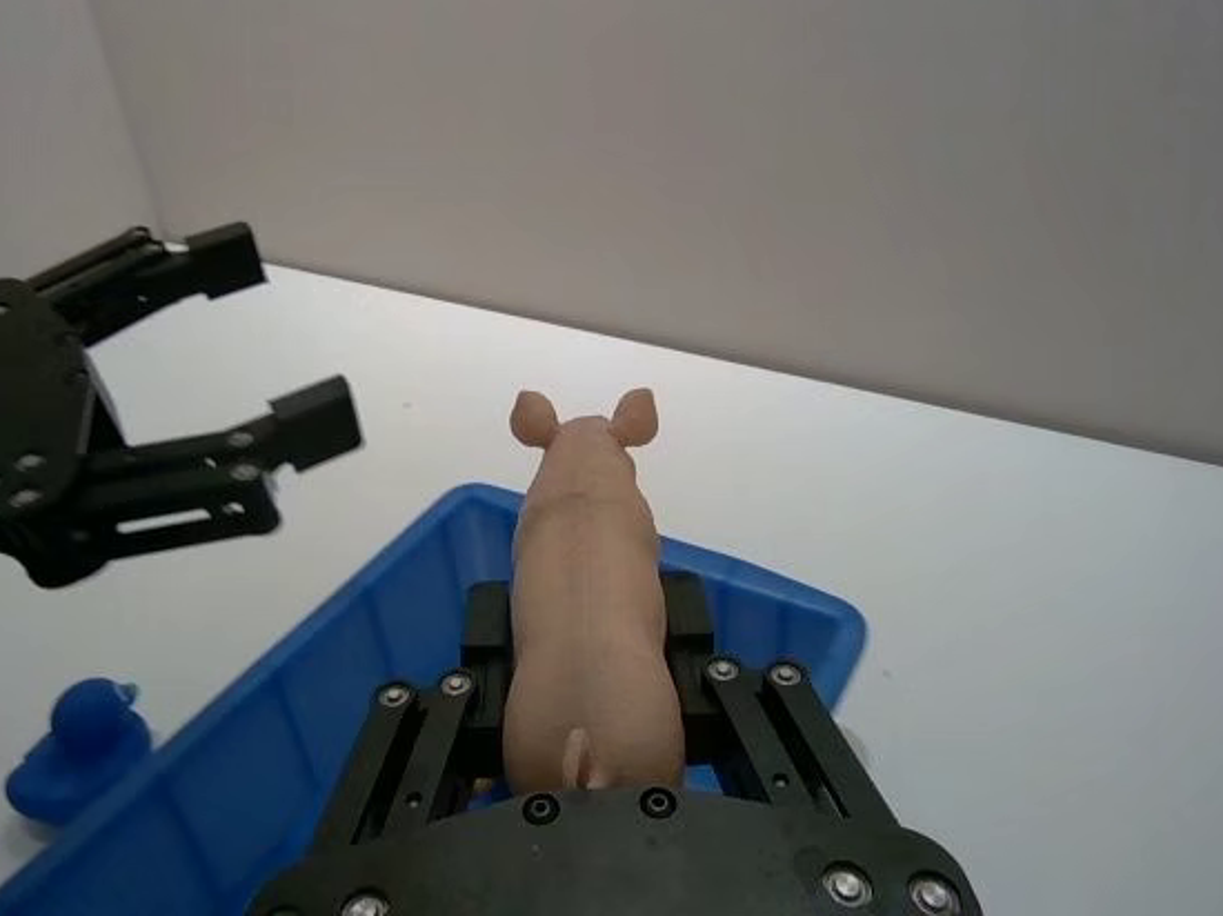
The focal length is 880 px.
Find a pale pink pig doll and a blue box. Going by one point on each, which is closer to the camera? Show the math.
Pale pink pig doll: at (594, 714), depth: about 12.9 cm
Blue box: at (214, 814), depth: about 28.5 cm
Compare the depths: 12.9 < 28.5
Closer to the camera: pale pink pig doll
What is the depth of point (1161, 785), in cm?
31.3
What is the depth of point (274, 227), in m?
0.80
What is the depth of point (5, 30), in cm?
70.2
